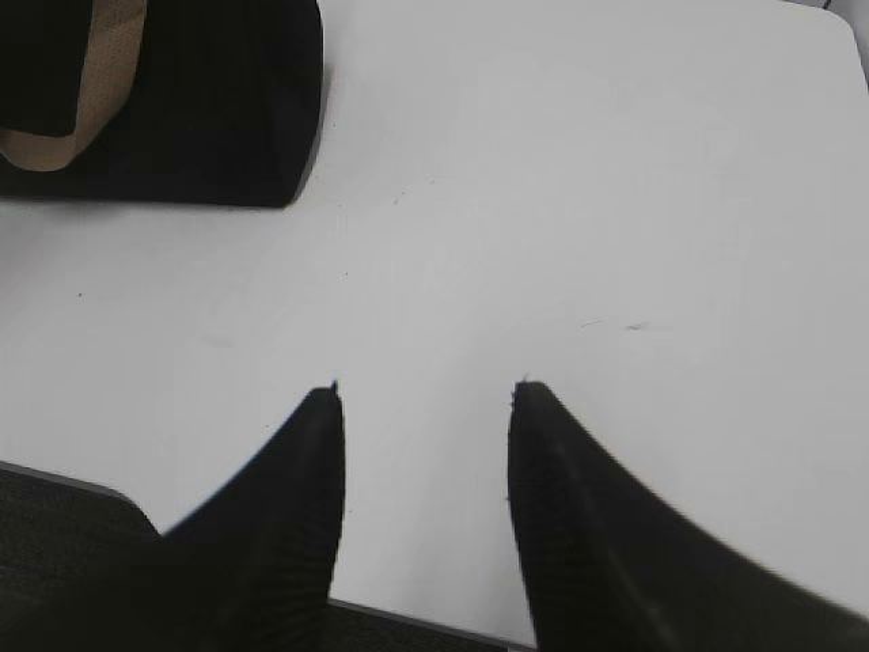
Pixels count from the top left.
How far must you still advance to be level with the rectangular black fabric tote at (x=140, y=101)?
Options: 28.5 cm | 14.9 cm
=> 28.5 cm
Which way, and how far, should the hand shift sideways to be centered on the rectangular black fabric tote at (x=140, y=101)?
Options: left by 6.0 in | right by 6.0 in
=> left by 6.0 in
